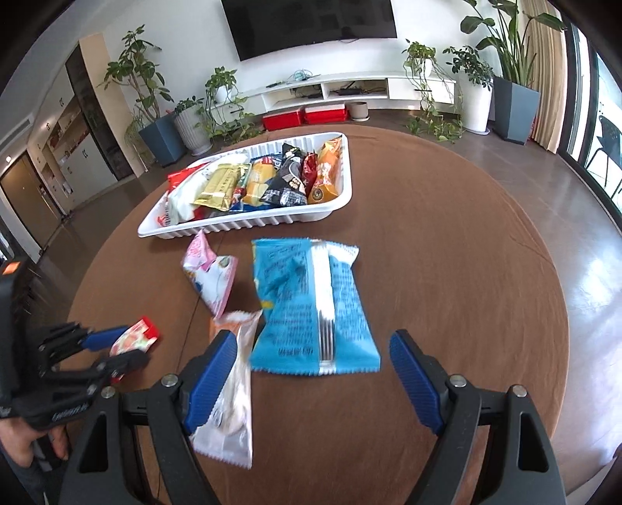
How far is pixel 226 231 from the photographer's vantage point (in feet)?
0.841

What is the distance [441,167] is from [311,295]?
10.48 inches

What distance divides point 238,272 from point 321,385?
12.7cm

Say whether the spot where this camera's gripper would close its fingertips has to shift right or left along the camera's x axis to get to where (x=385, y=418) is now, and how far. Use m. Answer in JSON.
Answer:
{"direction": "right", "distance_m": 0.042}

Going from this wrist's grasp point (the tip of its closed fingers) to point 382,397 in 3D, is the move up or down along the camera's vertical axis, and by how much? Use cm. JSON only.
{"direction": "down", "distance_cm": 4.2}

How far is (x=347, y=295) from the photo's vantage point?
152 mm

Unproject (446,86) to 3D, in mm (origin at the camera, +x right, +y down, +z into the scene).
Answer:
(955, -1299, 1114)

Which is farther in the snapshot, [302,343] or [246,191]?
[246,191]

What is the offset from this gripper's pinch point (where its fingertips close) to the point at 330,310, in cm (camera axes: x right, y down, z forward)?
(0.9, -1.2, 1.1)

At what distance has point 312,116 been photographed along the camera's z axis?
167.1cm

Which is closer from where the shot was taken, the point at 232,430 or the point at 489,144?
the point at 232,430

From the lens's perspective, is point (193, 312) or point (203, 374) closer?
point (203, 374)

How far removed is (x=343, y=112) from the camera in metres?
1.614

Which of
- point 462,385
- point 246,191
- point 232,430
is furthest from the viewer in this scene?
point 246,191

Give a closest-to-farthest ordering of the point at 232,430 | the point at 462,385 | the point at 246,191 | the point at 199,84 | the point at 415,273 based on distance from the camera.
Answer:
the point at 462,385 < the point at 232,430 < the point at 415,273 < the point at 246,191 < the point at 199,84

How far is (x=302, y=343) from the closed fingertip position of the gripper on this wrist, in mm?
12

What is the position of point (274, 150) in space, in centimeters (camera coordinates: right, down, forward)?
(-5.9, -18.7, 34.0)

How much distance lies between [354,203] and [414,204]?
0.066 meters

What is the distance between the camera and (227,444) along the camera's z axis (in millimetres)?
115

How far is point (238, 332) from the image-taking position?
0.156 metres

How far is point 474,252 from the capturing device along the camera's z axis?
7.01 inches

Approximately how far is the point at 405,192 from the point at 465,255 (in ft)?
0.338

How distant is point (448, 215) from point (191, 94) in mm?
2485

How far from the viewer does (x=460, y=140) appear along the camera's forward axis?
4.141ft

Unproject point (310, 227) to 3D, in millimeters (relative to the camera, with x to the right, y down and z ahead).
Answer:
(-2, -41, 233)

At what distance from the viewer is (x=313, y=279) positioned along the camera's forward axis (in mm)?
145

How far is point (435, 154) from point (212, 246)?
0.334 m
